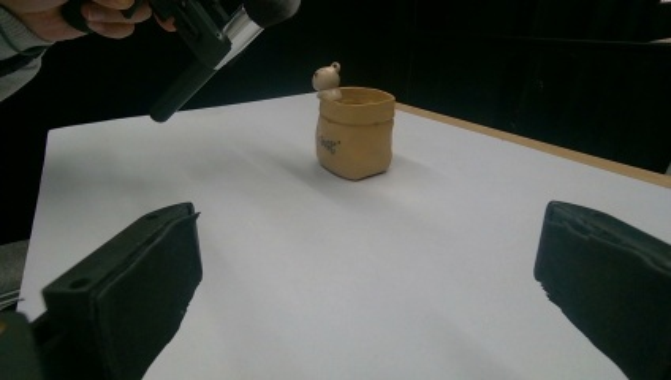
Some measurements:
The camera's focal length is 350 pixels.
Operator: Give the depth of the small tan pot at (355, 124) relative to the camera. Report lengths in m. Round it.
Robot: I'd say 0.32 m.
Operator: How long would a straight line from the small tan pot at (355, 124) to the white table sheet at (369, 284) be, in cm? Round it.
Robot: Looks like 16 cm.
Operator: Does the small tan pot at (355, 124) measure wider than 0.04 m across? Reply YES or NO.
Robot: YES
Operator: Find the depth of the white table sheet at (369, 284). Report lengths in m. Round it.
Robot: It's roughly 0.21 m from the lens.
